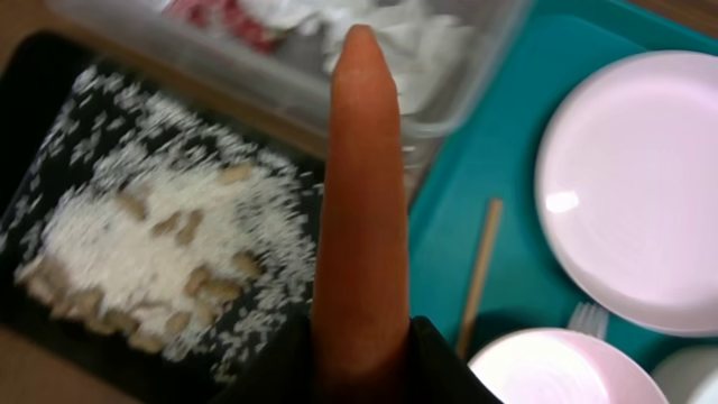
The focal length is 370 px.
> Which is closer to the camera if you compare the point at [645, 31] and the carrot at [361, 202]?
carrot at [361, 202]
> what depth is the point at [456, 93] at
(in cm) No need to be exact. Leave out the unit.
27
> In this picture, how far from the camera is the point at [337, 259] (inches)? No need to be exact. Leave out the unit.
3
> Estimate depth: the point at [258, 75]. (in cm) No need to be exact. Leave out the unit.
26
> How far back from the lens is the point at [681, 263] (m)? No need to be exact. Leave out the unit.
0.25
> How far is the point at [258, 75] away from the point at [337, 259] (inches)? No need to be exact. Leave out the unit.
9
